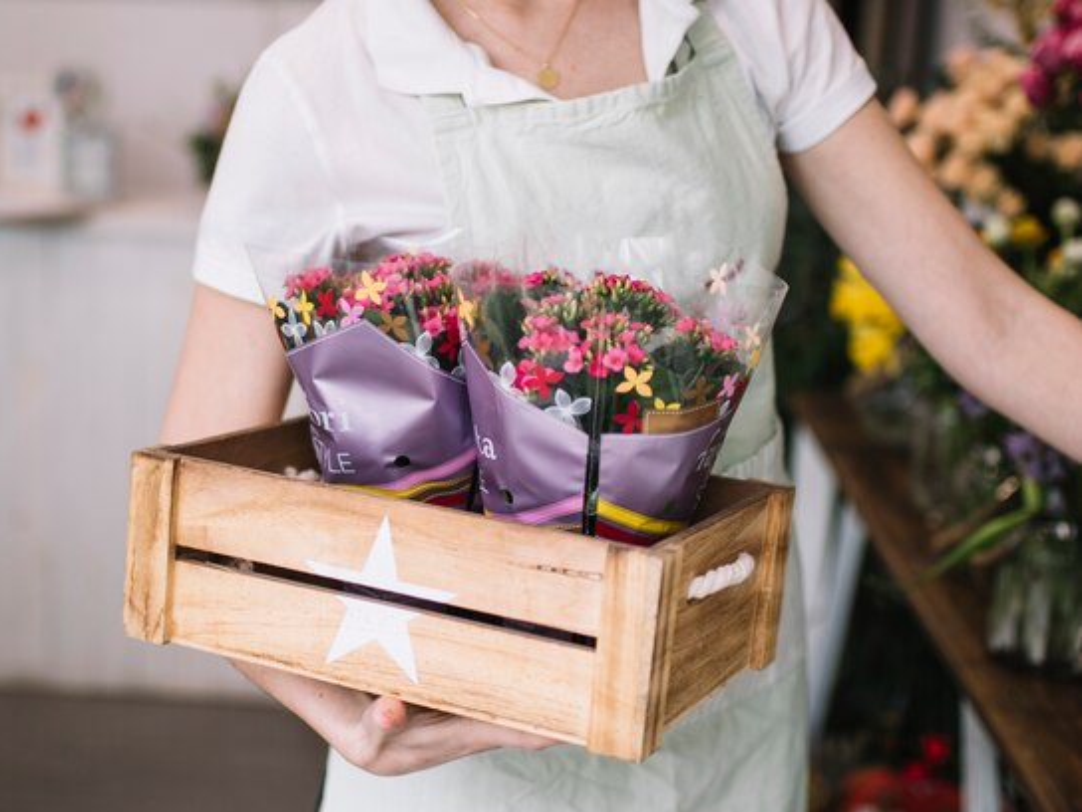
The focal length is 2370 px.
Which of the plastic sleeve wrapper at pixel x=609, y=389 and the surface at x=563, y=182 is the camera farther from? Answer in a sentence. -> The surface at x=563, y=182 lies farther out.
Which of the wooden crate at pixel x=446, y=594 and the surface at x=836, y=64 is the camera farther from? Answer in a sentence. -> The surface at x=836, y=64 lies farther out.
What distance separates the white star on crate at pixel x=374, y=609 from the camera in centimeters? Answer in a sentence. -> The depth is 152 centimeters.
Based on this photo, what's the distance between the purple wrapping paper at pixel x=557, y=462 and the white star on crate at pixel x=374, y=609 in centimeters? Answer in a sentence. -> It comes to 15 centimeters.
